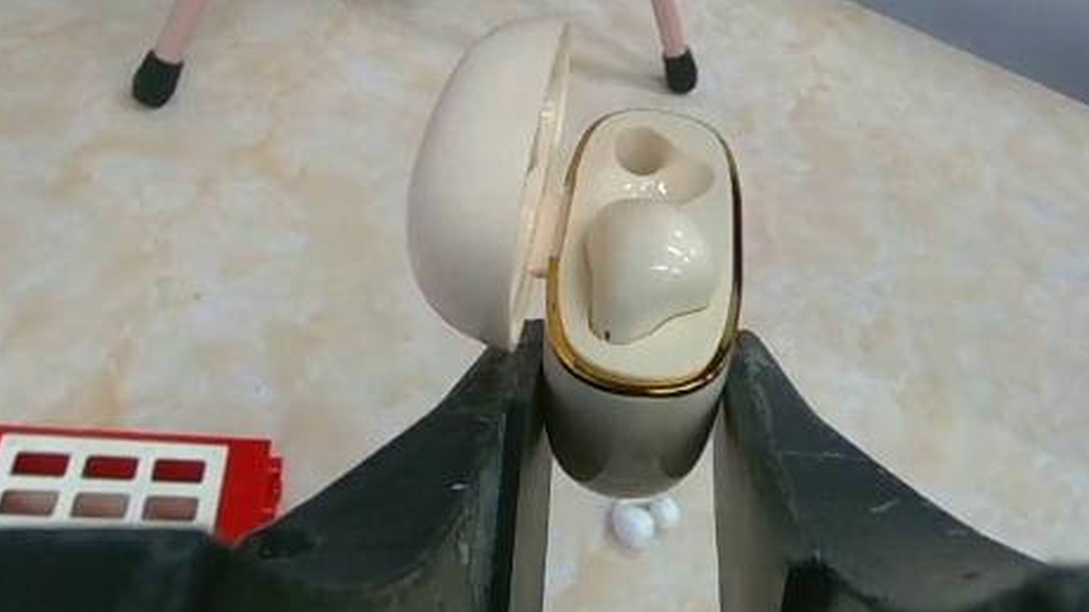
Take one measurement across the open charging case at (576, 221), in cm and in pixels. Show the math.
Real size: about 4.9 cm
Edges: (453, 69), (718, 396)
Apparent size = sqrt((718 - 453)^2 + (396 - 69)^2) = 421 px
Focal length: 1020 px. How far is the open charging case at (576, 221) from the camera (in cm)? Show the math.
Distance from the camera = focal length * real size / apparent size = 1020 * 4.9 / 421 = 11.9 cm
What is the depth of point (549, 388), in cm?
11.9
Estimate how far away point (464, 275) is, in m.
0.111
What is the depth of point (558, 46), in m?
0.124
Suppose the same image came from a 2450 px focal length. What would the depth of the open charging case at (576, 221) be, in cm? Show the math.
Distance from the camera = focal length * real size / apparent size = 2450 * 4.9 / 421 = 28.5 cm
